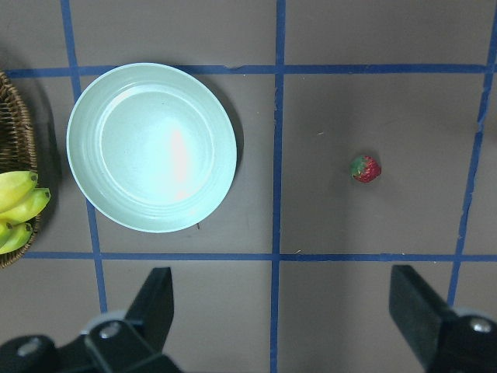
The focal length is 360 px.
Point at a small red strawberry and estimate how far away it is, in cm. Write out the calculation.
Location: (365, 169)
Endpoints: (356, 158), (372, 180)
Size in the image = sqrt((372 - 356)^2 + (180 - 158)^2) = 27 px
Physical size: about 3.2 cm
Depth = focal length * physical size / size in the image = 360 * 3.2 / 27 = 42.7 cm
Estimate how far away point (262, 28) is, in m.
0.406
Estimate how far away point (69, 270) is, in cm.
49.3
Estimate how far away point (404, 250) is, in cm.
47.3
